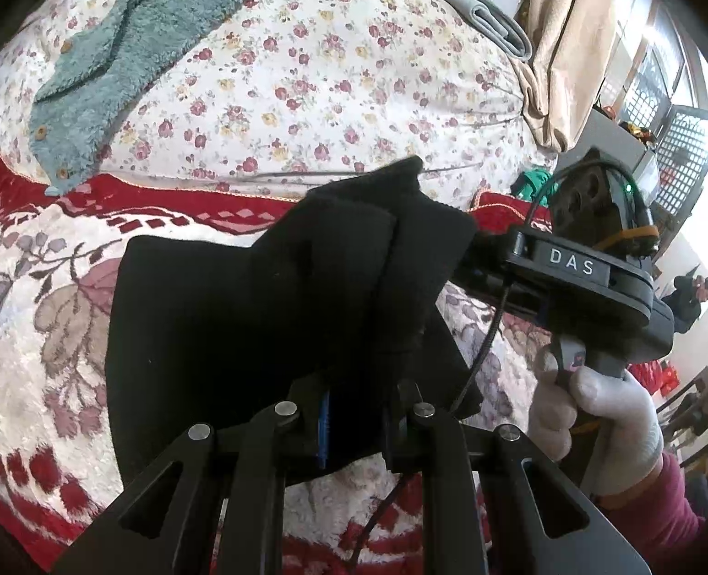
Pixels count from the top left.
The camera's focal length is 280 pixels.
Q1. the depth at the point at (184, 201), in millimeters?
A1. 329 millimeters

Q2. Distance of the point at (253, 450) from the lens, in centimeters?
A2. 6.0 centimeters

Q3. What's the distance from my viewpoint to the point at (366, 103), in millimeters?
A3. 440 millimeters

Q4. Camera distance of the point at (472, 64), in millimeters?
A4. 434 millimeters

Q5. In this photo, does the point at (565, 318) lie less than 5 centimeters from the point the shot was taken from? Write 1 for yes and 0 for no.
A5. 0

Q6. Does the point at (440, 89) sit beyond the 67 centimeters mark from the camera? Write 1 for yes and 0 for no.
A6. 0

